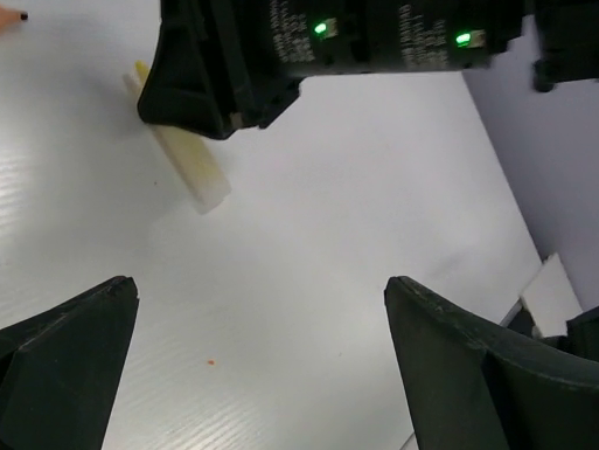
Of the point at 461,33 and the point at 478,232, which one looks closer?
the point at 461,33

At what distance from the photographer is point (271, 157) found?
0.362m

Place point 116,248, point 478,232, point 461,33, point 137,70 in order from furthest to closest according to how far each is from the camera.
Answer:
point 478,232, point 137,70, point 116,248, point 461,33

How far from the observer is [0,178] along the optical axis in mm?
221

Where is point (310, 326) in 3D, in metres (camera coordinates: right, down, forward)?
(0.007, 0.075, 0.336)

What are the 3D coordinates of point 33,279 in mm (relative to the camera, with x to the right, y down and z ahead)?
(-132, 27, 218)

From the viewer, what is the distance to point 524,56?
0.695 m

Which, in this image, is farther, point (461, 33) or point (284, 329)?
point (284, 329)

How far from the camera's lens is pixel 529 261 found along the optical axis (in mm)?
669

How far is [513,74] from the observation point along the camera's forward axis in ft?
2.339

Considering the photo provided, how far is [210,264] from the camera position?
29.3 centimetres

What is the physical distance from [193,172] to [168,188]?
0.94 inches

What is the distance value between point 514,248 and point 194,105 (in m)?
0.538

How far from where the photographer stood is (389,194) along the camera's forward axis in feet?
1.524

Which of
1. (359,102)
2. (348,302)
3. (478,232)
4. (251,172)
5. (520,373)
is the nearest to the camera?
(520,373)

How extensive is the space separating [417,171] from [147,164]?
0.327 meters

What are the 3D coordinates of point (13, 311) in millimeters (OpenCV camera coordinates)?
(-136, 41, 208)

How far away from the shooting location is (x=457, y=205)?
1.843 ft

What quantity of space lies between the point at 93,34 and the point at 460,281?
1.391ft

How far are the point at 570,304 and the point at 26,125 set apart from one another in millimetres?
755

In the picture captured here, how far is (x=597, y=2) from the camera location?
152 millimetres

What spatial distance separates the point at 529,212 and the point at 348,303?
0.505 meters
